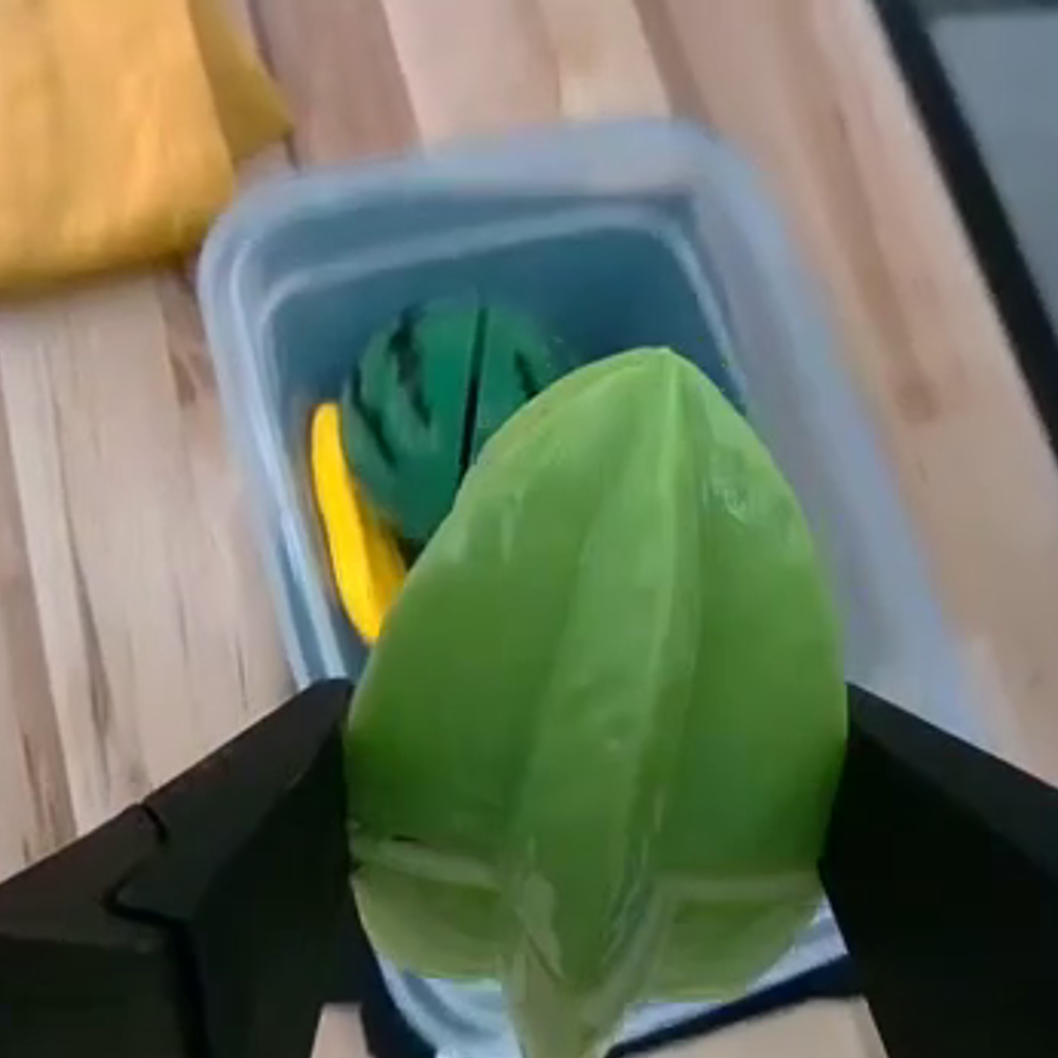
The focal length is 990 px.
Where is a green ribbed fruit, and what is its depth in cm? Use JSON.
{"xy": [600, 689], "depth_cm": 8.6}
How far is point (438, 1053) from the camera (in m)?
0.238
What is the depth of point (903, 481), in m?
0.315
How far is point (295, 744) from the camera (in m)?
0.087
